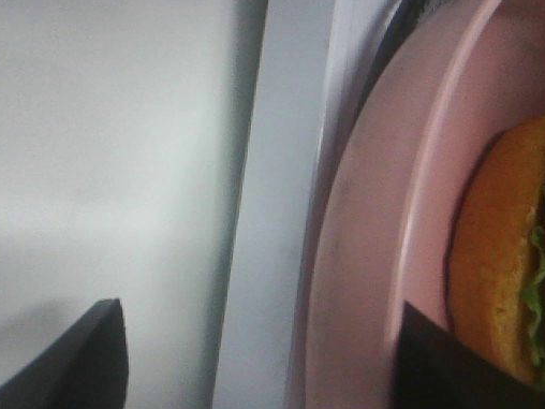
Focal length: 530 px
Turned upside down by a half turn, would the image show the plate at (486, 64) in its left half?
yes
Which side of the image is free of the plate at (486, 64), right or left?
left
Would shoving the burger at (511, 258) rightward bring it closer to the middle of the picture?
no
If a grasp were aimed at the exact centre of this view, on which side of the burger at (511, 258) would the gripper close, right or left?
left
